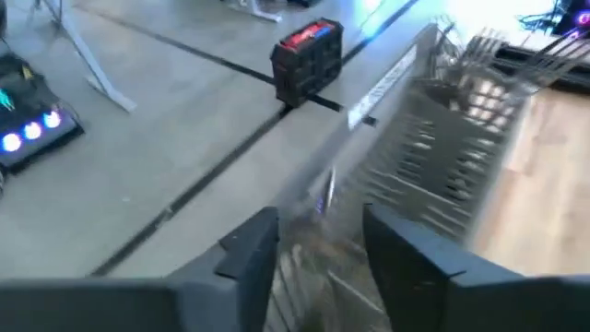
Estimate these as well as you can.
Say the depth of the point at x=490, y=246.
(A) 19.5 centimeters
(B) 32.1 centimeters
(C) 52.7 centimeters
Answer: B
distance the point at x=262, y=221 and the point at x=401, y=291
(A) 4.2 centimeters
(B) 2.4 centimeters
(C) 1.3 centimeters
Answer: A
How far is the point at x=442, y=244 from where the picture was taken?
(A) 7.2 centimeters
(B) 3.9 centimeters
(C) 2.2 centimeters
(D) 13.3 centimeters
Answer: A
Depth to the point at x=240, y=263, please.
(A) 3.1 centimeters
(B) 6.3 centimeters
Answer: B
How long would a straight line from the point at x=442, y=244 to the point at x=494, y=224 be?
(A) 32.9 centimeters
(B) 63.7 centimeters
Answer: A
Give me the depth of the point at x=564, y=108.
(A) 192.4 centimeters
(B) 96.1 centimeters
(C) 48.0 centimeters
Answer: C
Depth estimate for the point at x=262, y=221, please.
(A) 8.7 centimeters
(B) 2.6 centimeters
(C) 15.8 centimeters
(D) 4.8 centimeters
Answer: A
